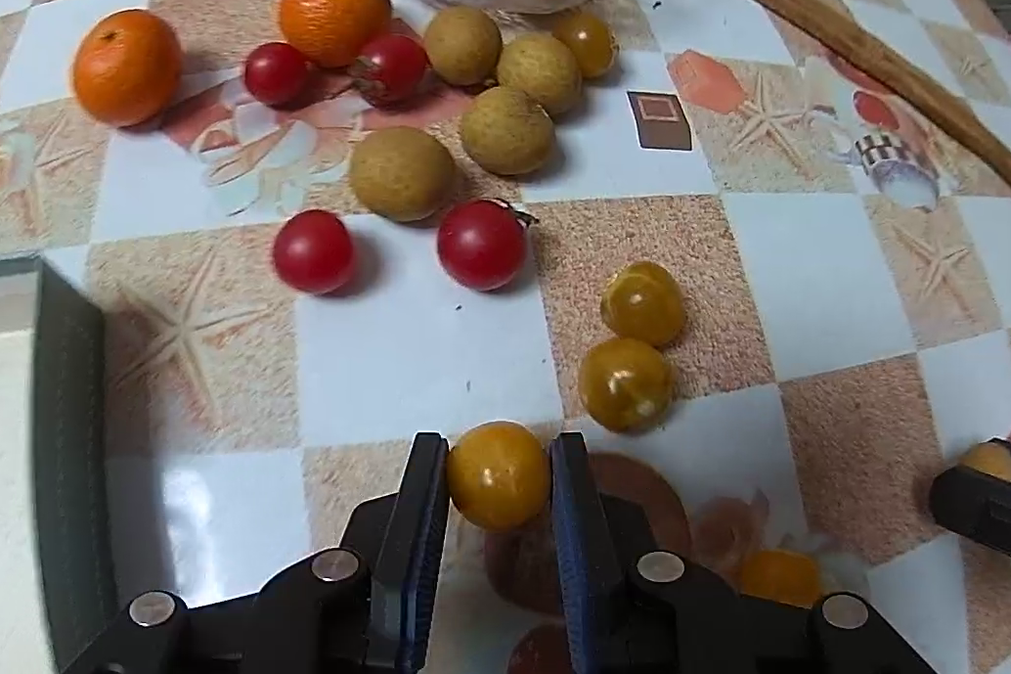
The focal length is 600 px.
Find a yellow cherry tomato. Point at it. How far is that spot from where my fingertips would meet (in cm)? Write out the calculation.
Where the fingertips would meet: at (498, 453), depth ≈ 13.1 cm
Yellow cherry tomato: at (499, 476), depth ≈ 10.9 cm
Forward = object depth − fingertip depth = 10.9 − 13.1 = -2.2 cm
Right of the fingertips ≈ 0.0 cm
Down from the fingertips ≈ -0.1 cm
Total distance = √(forward² + right² + down²) = √((-2.2)² + 0.0² + (-0.1)²) = 2.2 cm
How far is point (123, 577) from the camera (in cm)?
11.7
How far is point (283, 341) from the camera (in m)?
0.148
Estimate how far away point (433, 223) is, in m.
0.168
